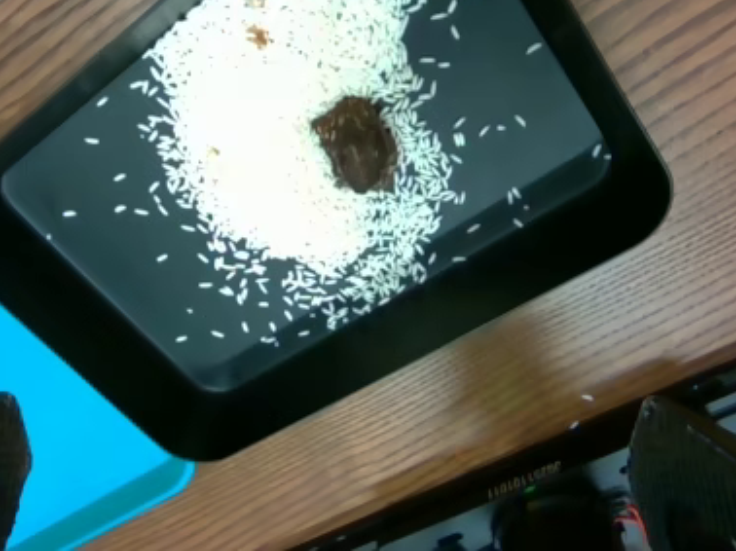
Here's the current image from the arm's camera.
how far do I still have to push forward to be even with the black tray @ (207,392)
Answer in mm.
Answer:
206
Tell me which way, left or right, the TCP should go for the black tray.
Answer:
left
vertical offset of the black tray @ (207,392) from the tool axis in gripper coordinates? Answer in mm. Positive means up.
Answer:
-176
